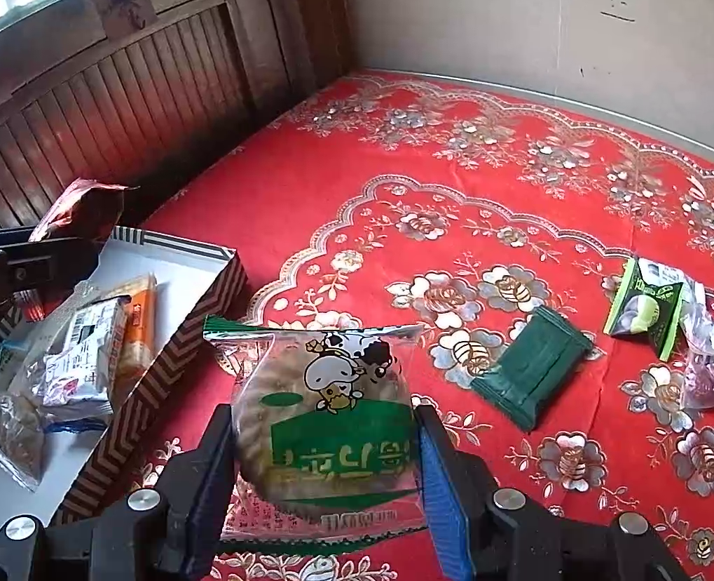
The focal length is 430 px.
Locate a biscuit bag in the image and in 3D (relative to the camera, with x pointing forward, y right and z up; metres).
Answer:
(325, 412), at (0.103, -0.007, -0.030)

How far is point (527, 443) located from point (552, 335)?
0.289 feet

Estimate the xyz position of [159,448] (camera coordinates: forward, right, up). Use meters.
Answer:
(0.280, -0.144, -0.117)

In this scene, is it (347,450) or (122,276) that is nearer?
(347,450)

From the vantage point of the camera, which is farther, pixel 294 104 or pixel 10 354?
pixel 294 104

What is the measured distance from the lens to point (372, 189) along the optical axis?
0.464m

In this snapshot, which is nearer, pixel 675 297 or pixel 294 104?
pixel 675 297

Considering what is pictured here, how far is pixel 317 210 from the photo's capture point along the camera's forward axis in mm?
450

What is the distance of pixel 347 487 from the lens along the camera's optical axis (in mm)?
98

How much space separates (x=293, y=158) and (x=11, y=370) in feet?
1.356

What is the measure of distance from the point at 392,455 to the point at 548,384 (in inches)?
8.52

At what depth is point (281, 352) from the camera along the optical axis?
0.110 meters

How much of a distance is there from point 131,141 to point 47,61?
6.62 inches

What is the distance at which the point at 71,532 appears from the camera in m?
0.060

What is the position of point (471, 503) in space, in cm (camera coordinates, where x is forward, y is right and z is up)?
(7.5, 2.3, -4.1)

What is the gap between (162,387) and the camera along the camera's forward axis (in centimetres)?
30.2

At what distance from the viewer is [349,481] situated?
0.098 meters

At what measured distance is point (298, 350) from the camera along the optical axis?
11.0 cm
